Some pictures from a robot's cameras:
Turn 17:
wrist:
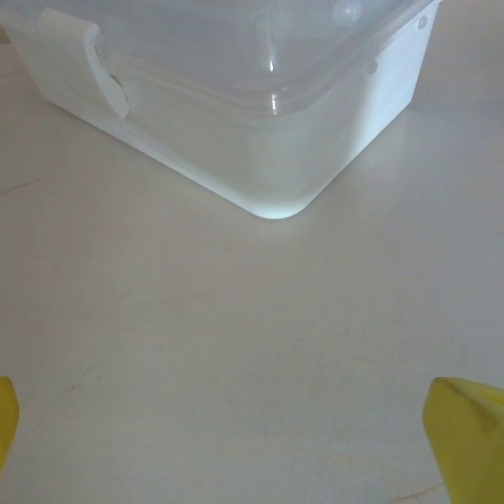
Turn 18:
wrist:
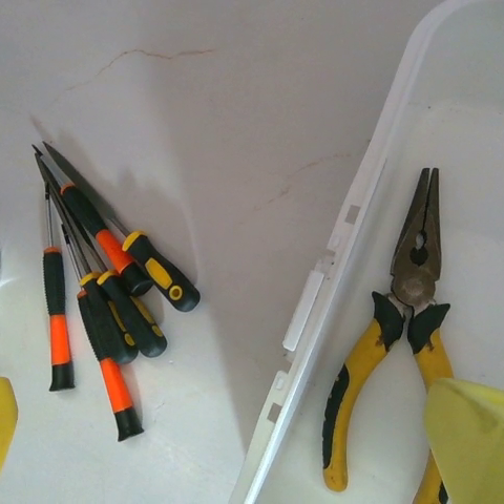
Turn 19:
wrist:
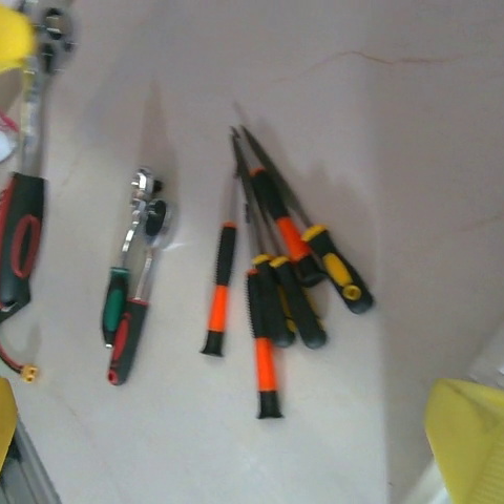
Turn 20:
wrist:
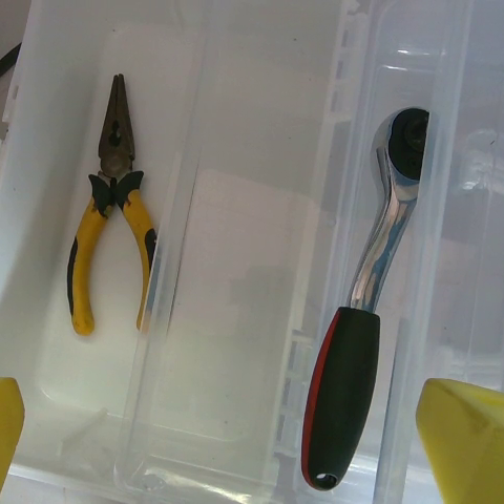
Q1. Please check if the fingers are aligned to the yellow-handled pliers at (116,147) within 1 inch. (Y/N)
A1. N

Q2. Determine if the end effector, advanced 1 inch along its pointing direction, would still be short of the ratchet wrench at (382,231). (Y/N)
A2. Y

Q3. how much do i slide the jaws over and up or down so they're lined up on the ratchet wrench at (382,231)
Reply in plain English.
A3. Correction is 2.5 inches right and 0.3 inches up.

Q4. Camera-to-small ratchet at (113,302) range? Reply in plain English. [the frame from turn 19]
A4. Maybe 12.9 inches.

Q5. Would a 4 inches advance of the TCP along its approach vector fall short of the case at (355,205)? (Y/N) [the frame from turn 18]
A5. N

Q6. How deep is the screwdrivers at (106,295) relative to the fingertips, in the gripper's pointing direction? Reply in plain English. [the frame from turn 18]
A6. It's 5.8 inches.

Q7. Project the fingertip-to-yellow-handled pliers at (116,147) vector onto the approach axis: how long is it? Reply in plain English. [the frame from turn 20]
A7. 7.3 inches more.

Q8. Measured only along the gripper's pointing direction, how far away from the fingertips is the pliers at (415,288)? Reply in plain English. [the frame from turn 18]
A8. I'd say 4.0 inches.

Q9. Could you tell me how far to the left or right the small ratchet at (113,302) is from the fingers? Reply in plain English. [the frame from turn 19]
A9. My estimate is 3.3 inches left.

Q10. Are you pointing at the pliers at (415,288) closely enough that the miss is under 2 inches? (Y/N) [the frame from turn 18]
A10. N

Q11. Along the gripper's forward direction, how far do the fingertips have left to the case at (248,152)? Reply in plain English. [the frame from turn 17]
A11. 4.3 inches.

